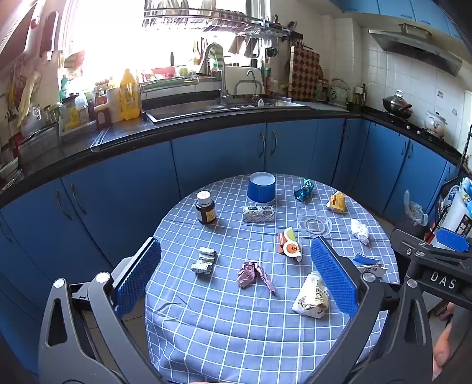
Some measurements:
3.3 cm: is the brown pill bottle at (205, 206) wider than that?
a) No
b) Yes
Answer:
b
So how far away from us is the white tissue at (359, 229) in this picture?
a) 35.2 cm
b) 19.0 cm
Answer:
a
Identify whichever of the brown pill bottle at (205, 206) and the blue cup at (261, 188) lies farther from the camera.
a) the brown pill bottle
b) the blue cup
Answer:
b
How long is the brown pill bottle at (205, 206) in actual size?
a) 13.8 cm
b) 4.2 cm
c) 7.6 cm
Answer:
c
